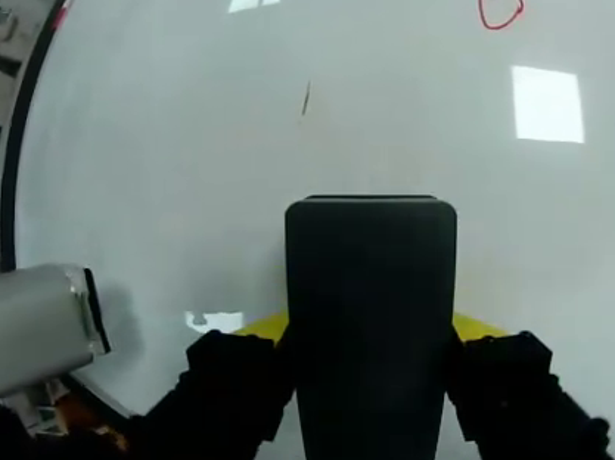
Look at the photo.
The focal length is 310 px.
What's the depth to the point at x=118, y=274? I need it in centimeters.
Approximately 19.2cm
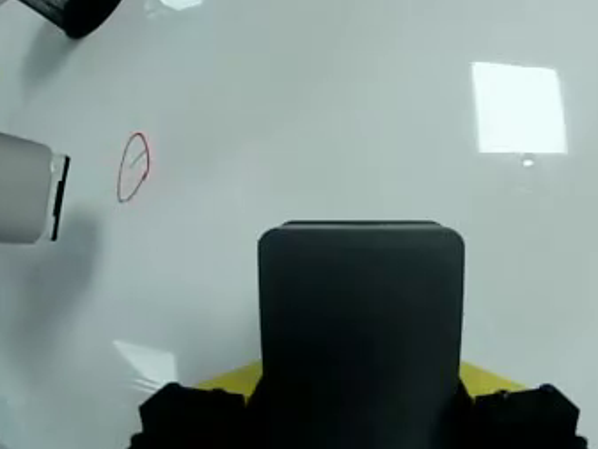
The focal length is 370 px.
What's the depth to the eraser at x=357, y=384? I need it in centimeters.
Approximately 8.6cm
